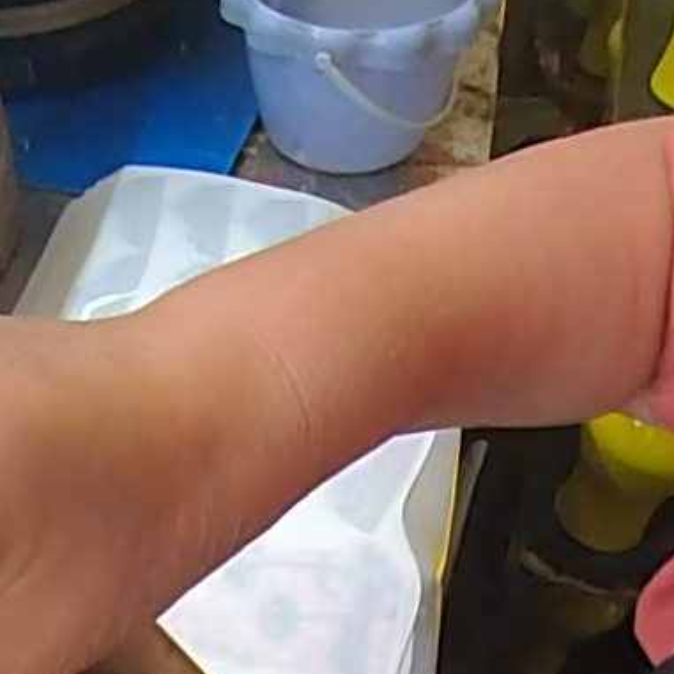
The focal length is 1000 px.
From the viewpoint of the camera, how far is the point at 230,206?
61.9 cm

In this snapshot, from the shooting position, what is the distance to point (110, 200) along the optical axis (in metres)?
0.628

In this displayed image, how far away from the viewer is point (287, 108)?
629mm

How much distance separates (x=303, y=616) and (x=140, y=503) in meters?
0.287

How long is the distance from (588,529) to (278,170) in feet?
1.360

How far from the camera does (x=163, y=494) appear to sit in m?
0.171

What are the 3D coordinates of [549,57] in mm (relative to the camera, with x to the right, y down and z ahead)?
(300, -409, 1565)

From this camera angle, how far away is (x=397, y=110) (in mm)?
601

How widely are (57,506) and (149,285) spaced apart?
1.454 ft

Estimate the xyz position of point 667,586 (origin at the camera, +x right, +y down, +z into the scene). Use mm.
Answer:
(105, 82, 346)

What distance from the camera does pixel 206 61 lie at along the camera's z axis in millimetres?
743

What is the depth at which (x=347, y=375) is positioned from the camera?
0.716 ft

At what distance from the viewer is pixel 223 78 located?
73.4cm

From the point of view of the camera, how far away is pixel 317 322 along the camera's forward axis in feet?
0.728

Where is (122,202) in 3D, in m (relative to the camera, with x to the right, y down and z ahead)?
(-0.137, -0.086, 0.624)

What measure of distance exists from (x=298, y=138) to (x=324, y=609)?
12.76 inches

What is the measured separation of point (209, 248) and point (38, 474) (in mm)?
458

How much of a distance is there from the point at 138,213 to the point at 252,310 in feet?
1.378
